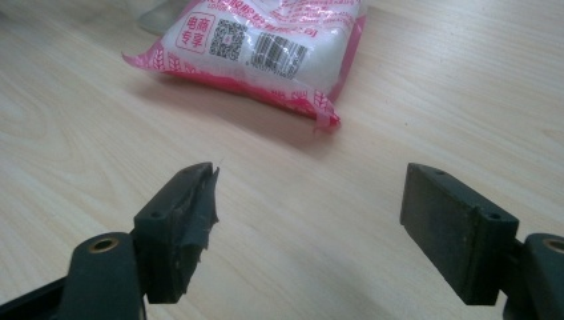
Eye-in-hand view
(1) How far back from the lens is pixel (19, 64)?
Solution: Around 232 mm
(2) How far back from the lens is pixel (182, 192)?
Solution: Around 74 mm
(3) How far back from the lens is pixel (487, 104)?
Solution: Around 196 mm
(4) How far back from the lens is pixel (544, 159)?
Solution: Around 169 mm
